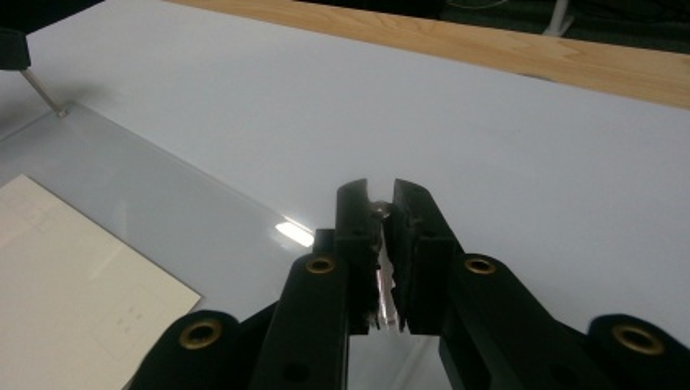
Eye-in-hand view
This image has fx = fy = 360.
I need to know which is nearer the camera, the spot at pixel <18, 249> or the spot at pixel <202, 34>. Answer in JSON. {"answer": "spot at pixel <18, 249>"}
closer to camera: the spot at pixel <554, 252> or the spot at pixel <606, 56>? Answer in JSON. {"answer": "spot at pixel <554, 252>"}
Is the distance from the camera to the spot at pixel <262, 33> smaller than the distance from the camera to the spot at pixel <536, 57>? Answer in JSON. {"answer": false}
Find the depth of the spot at pixel <462, 78>. (Unit: millimeters) Answer in JSON. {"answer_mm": 238}
What distance is there between the spot at pixel <554, 252> and the spot at pixel <606, 56> in millimeters? Answer in JSON. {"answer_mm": 204}
I need the actual distance from the spot at pixel <202, 34> to the spot at pixel <536, 57>, not the on-screen one. (Unit: millimeters) Answer in JSON. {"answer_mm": 309}
